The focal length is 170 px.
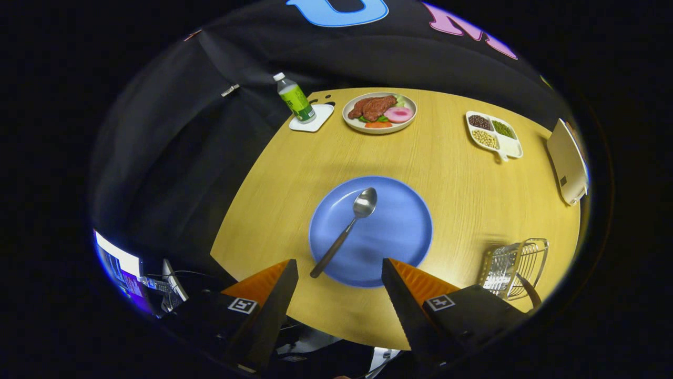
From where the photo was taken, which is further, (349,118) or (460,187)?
(349,118)

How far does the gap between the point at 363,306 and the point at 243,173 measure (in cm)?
95.9

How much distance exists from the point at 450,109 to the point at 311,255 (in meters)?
0.568

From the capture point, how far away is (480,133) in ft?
0.928

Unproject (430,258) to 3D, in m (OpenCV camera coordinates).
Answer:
(0.143, 0.112, 0.233)

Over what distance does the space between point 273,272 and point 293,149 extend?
0.421 m

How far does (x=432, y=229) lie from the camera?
232mm

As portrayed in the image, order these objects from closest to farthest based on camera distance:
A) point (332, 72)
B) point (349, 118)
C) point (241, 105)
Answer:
1. point (349, 118)
2. point (332, 72)
3. point (241, 105)

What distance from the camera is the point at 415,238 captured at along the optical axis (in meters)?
0.250

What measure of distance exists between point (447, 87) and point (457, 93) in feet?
0.170

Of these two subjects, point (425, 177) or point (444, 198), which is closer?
point (444, 198)

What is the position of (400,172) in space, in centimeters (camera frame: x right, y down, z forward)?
(11.9, -5.5, 32.6)

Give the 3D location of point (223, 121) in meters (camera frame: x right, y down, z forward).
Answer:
(-0.607, -0.444, 0.656)

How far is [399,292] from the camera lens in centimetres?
9.3

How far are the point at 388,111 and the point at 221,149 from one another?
2.693 feet

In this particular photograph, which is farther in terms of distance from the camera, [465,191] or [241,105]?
[241,105]

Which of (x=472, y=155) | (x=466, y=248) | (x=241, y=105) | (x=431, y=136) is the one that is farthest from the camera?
(x=241, y=105)

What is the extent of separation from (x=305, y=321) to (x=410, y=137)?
499mm

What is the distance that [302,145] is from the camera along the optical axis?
45.9 centimetres

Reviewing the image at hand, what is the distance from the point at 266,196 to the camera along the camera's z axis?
0.407 meters

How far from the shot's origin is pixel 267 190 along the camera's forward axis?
16.33 inches

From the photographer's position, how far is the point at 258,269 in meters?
0.313

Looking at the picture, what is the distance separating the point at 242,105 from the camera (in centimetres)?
68.4
